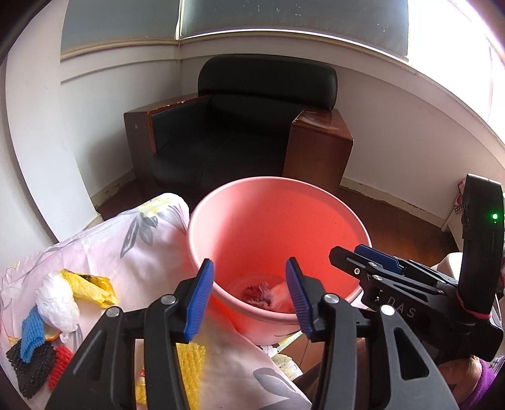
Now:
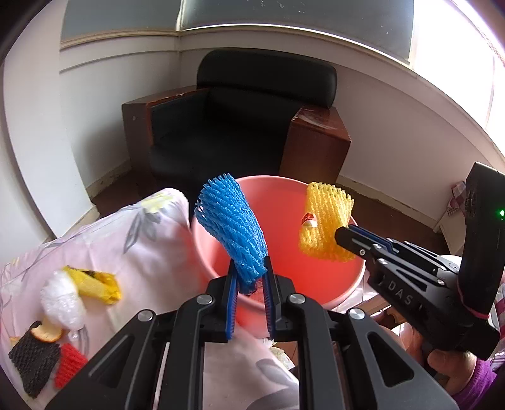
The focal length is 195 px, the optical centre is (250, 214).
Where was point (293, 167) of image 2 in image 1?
[296, 168]
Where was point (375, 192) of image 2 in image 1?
[381, 193]
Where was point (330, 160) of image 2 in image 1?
[333, 161]
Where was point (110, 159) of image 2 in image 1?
[114, 168]
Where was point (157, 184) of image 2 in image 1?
[160, 191]
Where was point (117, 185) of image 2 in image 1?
[122, 194]
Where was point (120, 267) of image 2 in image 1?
[116, 271]
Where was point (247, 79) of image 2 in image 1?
[247, 85]
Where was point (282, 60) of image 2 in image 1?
[282, 64]
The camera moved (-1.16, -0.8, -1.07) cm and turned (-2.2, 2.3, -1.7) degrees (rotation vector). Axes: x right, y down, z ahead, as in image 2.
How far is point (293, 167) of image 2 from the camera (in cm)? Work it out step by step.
In image 1: (296, 168)
Lens distortion: small
Corrected for the turn = (296, 168) rotated by (2.2, -2.3, 1.7) degrees = (290, 162)
Parallax in y = 162 - 167 = -5 px, too small to triangulate
Depth: about 56.5 cm
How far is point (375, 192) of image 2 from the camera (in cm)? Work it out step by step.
In image 1: (381, 193)
Lens distortion: too large to triangulate
Depth: about 122.2 cm
